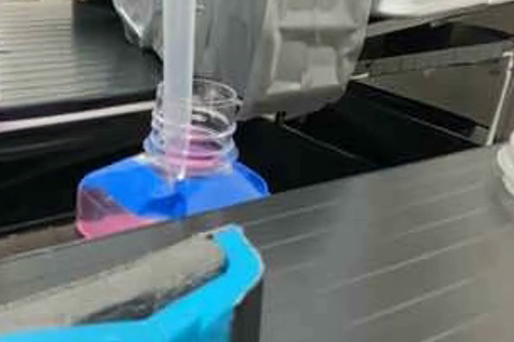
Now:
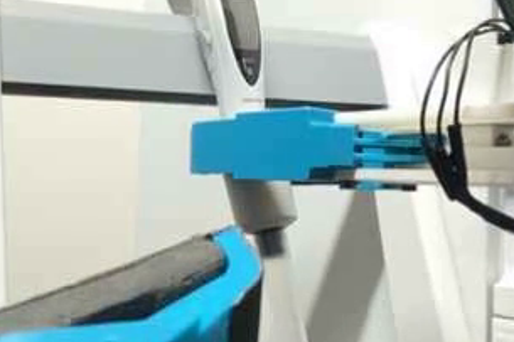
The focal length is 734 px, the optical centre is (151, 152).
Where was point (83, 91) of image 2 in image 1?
out of view
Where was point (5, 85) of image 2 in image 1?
out of view
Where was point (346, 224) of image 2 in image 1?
out of view
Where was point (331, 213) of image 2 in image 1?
out of view
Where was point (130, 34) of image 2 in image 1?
out of view
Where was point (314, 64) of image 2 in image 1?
out of view
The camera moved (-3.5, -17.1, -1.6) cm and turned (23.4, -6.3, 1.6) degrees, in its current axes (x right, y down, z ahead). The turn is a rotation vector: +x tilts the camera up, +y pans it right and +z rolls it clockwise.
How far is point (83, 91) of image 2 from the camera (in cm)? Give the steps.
In image 1: out of view, so can't triangulate
Estimated depth ≈ 41.4 cm
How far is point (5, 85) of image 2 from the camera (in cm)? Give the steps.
In image 1: out of view, so can't triangulate
Estimated depth ≈ 39.3 cm
